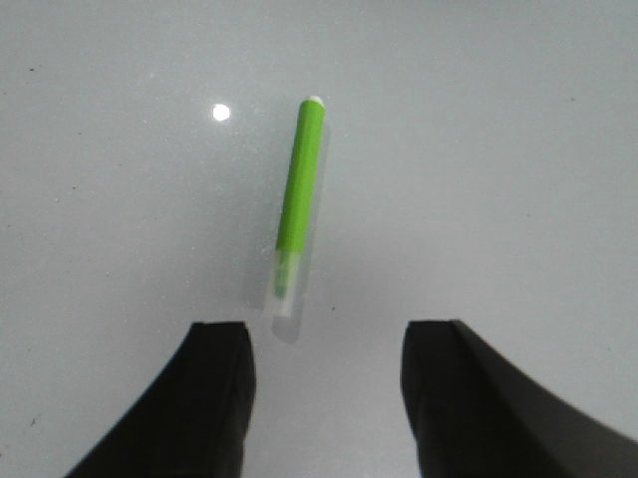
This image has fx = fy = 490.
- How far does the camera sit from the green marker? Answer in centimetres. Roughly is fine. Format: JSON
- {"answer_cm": 28}
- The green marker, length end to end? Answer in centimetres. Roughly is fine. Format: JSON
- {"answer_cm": 13}
